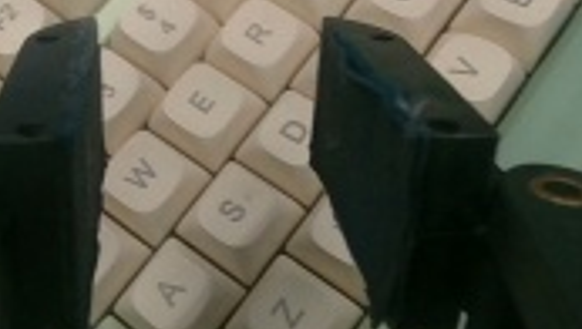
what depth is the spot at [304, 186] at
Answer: 13.8 cm
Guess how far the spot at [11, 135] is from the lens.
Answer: 7.5 cm
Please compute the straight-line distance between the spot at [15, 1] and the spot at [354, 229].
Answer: 9.3 cm
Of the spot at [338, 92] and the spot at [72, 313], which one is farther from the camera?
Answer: the spot at [338, 92]
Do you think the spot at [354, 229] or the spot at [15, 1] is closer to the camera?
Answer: the spot at [354, 229]
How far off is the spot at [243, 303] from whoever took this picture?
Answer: 13.1 cm
